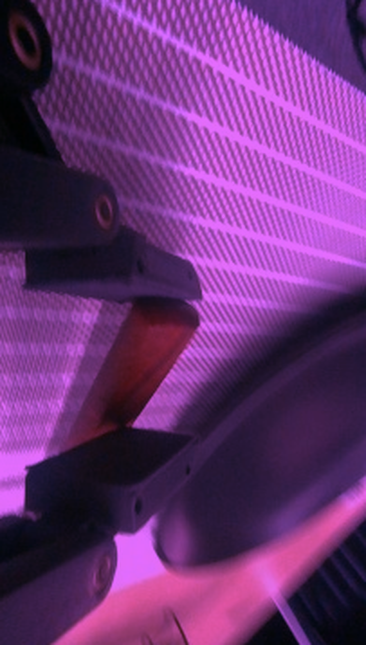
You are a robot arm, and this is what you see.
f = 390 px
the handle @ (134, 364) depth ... 97 mm
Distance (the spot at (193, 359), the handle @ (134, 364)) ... 63 mm
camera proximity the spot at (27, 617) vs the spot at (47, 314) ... the spot at (27, 617)
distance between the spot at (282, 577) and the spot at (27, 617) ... 508 mm
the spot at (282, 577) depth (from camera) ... 460 mm
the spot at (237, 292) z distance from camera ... 148 mm
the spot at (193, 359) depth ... 158 mm
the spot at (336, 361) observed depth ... 205 mm
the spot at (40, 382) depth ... 129 mm
